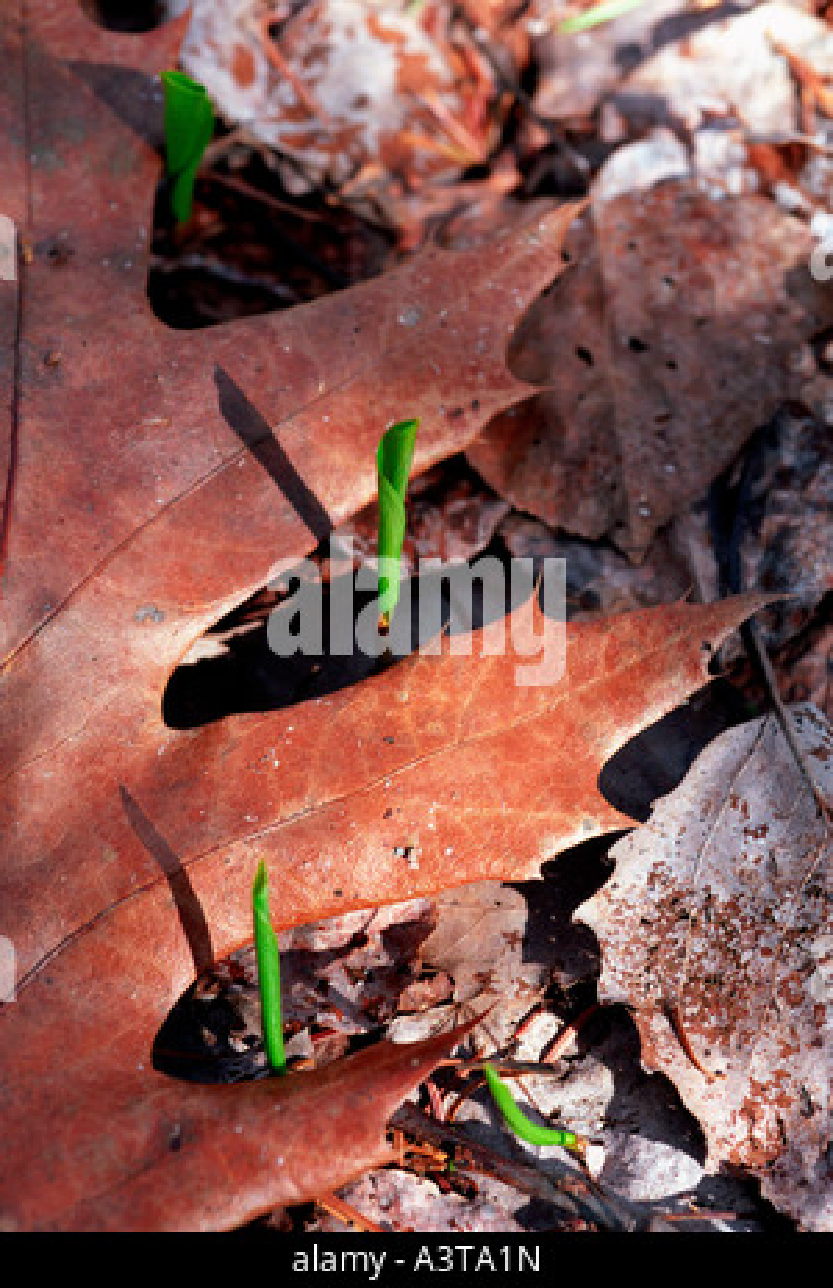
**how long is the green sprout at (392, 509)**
1.9cm

